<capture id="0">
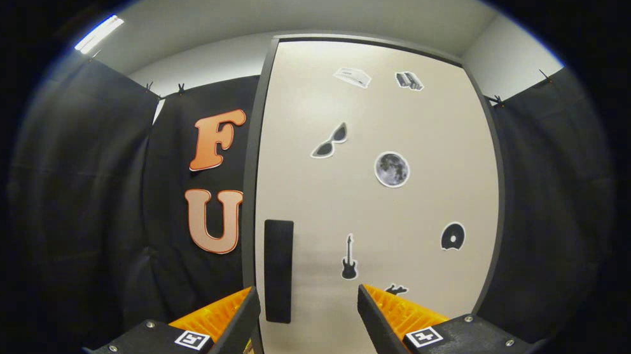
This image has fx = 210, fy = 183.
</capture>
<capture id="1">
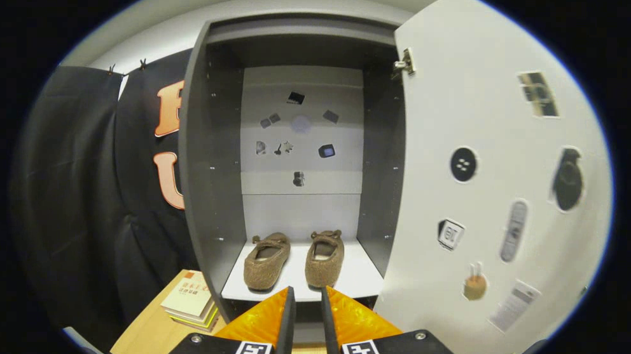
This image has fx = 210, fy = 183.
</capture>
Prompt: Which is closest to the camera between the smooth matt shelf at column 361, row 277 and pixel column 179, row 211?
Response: the smooth matt shelf at column 361, row 277

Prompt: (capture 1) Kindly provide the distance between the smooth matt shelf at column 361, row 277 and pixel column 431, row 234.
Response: approx. 24.3cm

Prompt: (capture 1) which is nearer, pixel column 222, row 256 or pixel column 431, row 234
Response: pixel column 431, row 234

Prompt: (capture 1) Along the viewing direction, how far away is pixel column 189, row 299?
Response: approx. 43.9cm

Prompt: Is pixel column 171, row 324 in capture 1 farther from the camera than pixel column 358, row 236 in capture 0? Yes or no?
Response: yes

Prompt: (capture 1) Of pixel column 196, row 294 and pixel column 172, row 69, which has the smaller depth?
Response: pixel column 196, row 294

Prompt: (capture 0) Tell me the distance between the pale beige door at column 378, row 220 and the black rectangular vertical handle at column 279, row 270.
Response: approx. 12.5cm

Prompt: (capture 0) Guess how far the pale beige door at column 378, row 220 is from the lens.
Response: approx. 22.1cm

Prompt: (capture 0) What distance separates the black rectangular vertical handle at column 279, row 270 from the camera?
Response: approx. 18.8cm

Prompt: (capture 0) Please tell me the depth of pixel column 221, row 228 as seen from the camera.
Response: approx. 72.7cm

